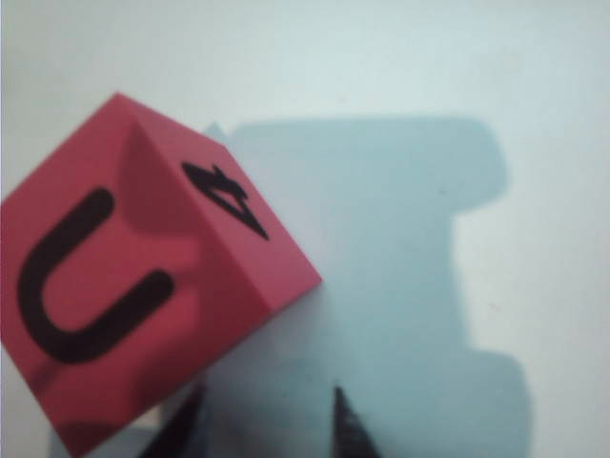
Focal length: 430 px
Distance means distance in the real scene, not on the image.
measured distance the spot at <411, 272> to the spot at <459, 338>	2.2 centimeters
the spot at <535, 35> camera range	12.1 centimeters
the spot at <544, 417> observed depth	11.6 centimeters
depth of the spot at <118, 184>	8.2 centimeters
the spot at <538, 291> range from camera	11.8 centimeters
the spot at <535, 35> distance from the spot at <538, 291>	7.1 centimeters
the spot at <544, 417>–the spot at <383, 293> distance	5.3 centimeters
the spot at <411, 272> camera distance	12.4 centimeters
